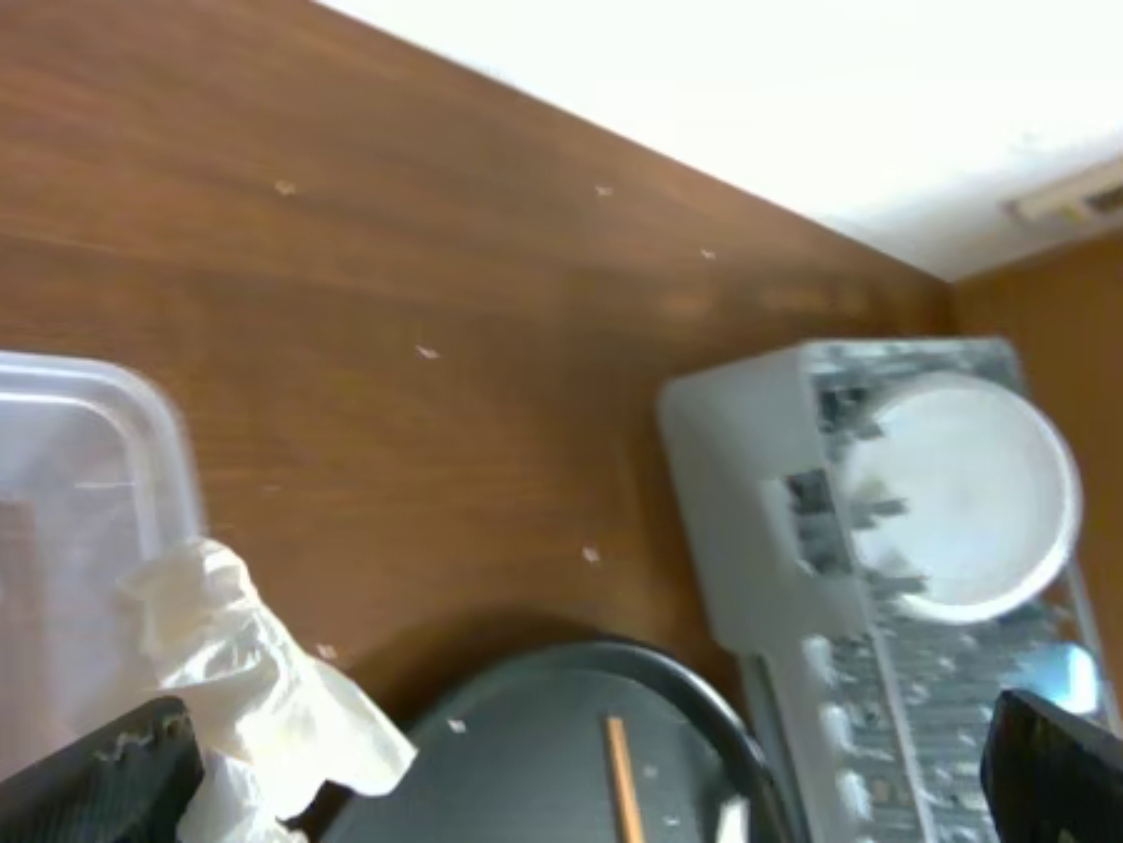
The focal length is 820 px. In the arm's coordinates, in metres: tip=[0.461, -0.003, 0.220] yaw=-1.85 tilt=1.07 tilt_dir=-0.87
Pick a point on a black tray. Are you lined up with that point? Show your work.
Black tray: pixel (498, 814)
Spot straight below the gripper: (51, 745)
Error right in the picture: about 0.178 m
Error up in the picture: about -0.025 m
Picture right, in the arm's axes = (cos(yaw), sin(yaw)) = (cos(-1.85), sin(-1.85)) = (-0.276, -0.961)
Picture up, in the arm's axes = (-sin(yaw), cos(yaw)) = (0.961, -0.276)
Move = error right * picture right + error up * picture up = 0.178 * (-0.276, -0.961) + (-0.025) * (0.961, -0.276) = (-0.073, -0.164) m
Goal = tip + move = (0.461, -0.003) + (-0.073, -0.164) = (0.388, -0.167) m
Distance to move = sqrt((-0.073)^2 + (-0.164)^2) = 0.180 m
Lined up (within 0.02 m)? 0.180 >= 0.02, so no
